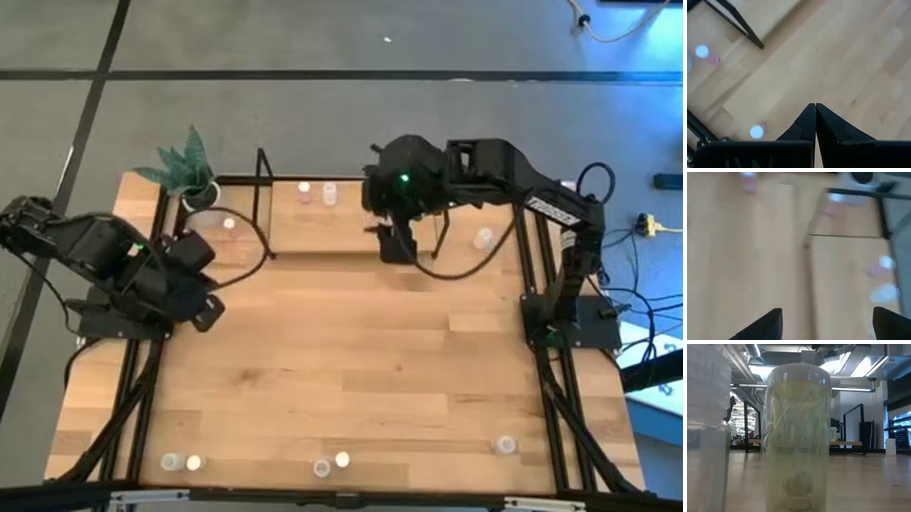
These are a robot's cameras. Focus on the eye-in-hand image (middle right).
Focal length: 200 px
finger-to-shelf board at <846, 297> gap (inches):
13.3
